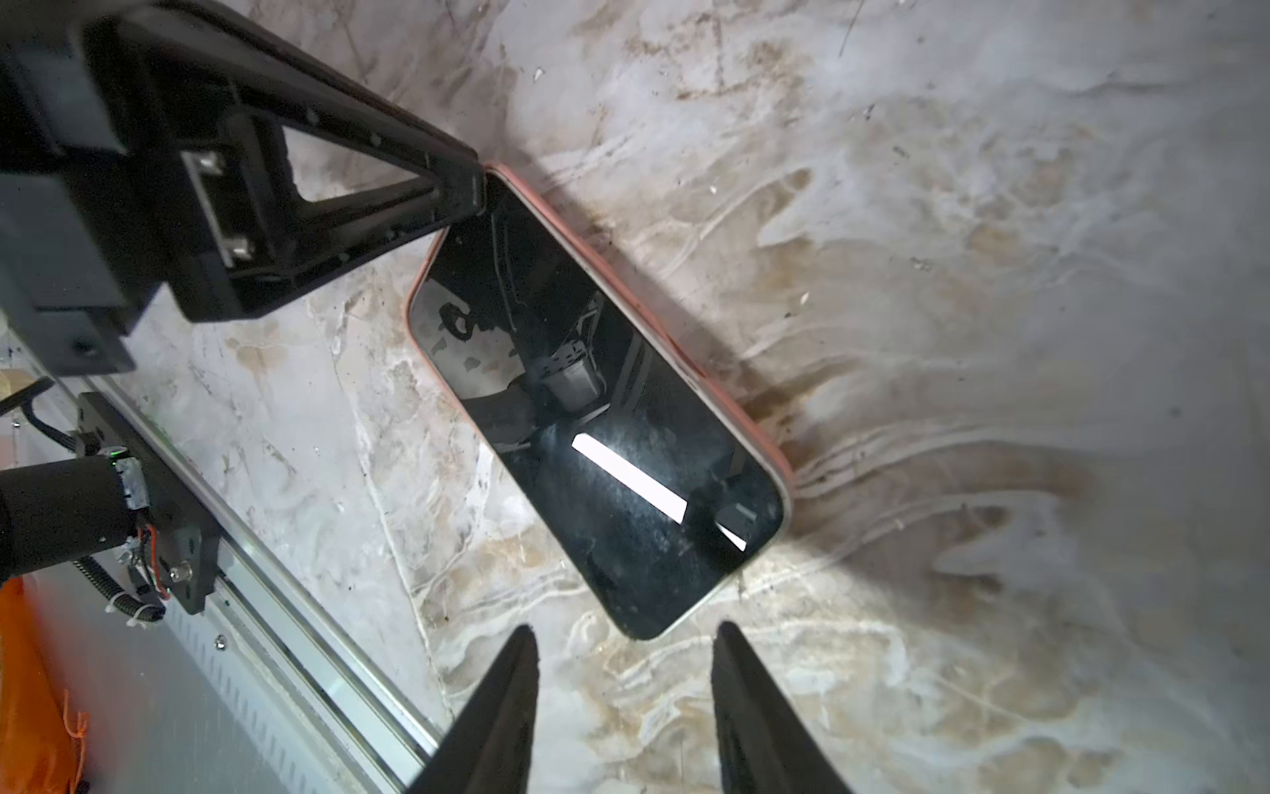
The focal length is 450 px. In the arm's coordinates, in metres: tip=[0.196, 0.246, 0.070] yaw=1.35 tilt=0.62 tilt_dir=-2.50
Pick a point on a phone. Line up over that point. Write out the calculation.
Phone: pixel (650, 475)
Where the gripper would land: (683, 573)
Gap right in the image: about -0.010 m
Gap up in the image: about 0.026 m
Image right, in the arm's axes = (cos(yaw), sin(yaw)) = (cos(1.35), sin(1.35)) = (0.219, 0.976)
Image up, in the arm's axes = (-sin(yaw), cos(yaw)) = (-0.976, 0.219)
Move = gap right * image right + gap up * image up = -0.010 * (0.219, 0.976) + 0.026 * (-0.976, 0.219) = (-0.028, -0.004) m
Goal = tip + move = (0.196, 0.246) + (-0.028, -0.004) = (0.168, 0.242) m
Distance to move = sqrt((-0.028)^2 + (-0.004)^2) = 0.028 m
Lined up before moving (within 0.02 m)? 0.028 >= 0.02, so no
